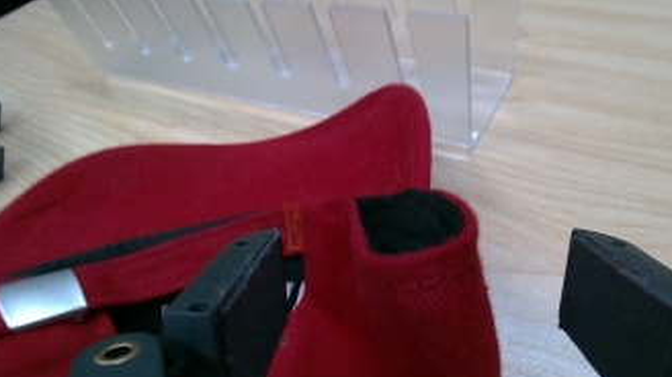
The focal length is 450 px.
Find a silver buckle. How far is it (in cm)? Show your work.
Location: (44, 300)
Edges: (34, 277), (46, 323)
Size in pixels = sqrt((46 - 34)**2 + (323 - 277)**2) = 48 px
True size ~ 1.9 cm
Depth = focal length * true size / size in pixels = 450 * 1.9 / 48 = 17.8 cm
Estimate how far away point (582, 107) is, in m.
0.229
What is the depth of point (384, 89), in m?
0.209
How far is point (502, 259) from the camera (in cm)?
18.2
